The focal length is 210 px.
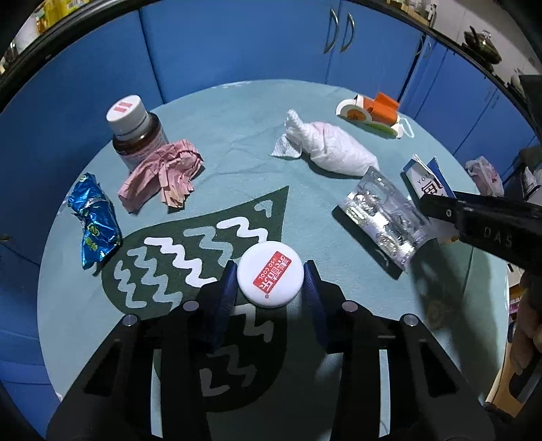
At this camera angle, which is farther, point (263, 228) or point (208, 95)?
point (208, 95)

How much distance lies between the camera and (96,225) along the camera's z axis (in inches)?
4.55

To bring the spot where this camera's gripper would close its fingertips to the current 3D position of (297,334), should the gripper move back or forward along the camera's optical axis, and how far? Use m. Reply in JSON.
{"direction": "back", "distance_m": 0.018}

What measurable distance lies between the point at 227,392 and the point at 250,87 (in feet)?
1.03

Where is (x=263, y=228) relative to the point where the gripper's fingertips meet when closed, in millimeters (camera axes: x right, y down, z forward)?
(-4, -28, 13)

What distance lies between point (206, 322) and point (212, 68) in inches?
12.21

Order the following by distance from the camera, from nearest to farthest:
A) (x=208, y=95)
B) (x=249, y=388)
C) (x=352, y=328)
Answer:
(x=352, y=328), (x=249, y=388), (x=208, y=95)

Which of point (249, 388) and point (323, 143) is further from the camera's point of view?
point (323, 143)

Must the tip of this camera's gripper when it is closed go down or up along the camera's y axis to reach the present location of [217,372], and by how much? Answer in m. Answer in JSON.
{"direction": "down", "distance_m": 0.059}

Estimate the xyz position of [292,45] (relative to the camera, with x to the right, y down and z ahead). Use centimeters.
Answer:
(3.9, -31.0, 27.8)

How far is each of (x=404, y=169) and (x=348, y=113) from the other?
90 millimetres

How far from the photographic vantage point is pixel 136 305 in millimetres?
114

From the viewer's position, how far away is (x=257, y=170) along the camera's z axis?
0.17 m

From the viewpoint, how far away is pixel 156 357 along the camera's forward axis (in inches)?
3.91

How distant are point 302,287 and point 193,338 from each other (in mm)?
78

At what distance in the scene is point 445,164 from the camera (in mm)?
193

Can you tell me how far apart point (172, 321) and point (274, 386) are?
0.260ft

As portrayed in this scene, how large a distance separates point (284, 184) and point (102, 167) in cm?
20.0

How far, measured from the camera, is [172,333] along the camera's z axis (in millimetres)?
61

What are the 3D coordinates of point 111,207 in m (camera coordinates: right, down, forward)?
(-0.143, -0.010, 0.148)

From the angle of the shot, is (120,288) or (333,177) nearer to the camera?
(120,288)

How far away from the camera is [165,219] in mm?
145

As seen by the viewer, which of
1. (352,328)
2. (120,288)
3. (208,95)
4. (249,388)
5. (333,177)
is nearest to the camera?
(352,328)

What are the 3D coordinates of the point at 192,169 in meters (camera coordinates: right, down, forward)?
(-0.061, -0.039, 0.155)

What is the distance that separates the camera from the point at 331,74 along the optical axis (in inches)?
16.00

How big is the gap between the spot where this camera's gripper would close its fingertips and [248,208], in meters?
0.05

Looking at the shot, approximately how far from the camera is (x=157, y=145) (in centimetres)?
13.8
